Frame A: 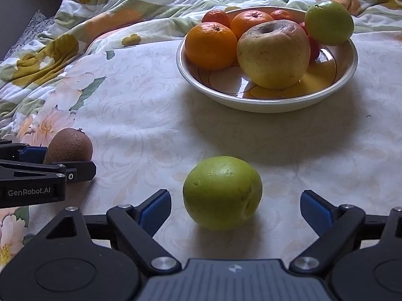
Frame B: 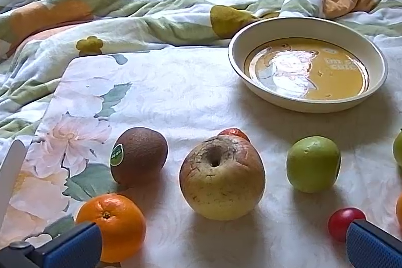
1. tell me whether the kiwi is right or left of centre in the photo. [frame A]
left
